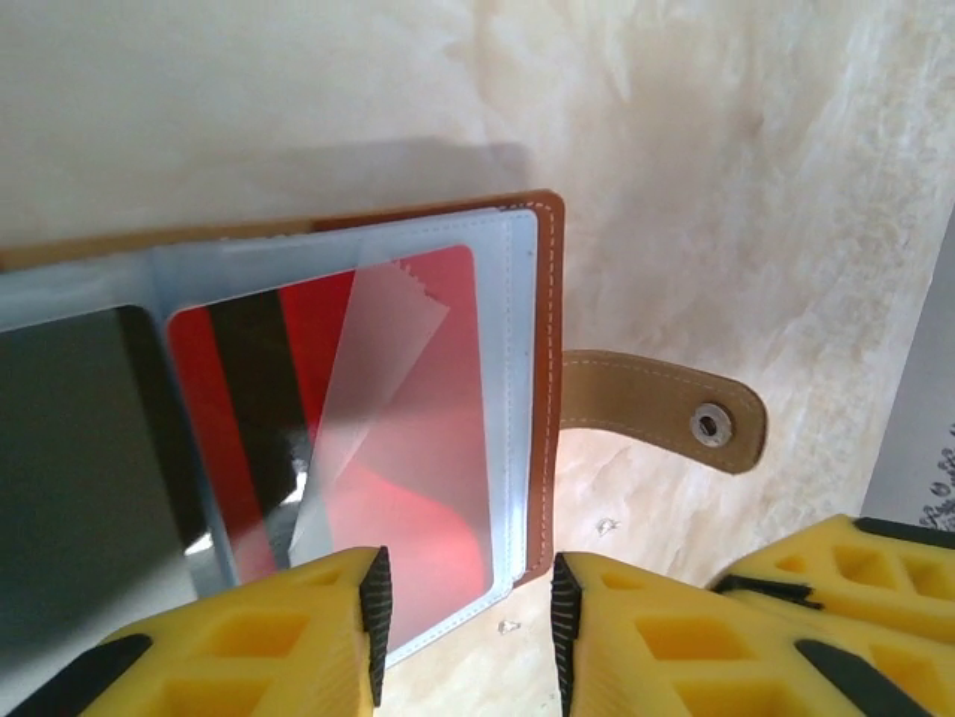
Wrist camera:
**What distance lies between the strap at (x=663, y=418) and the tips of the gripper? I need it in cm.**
6.4 centimeters

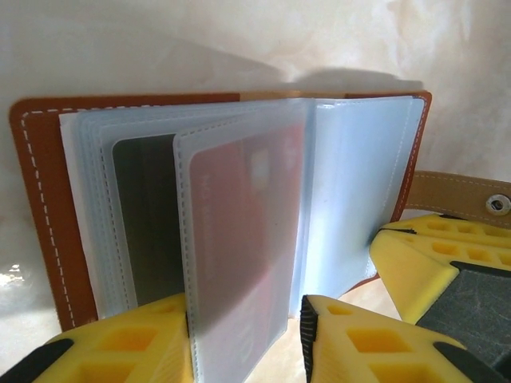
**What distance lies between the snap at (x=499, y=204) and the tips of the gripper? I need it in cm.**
11.8 centimeters

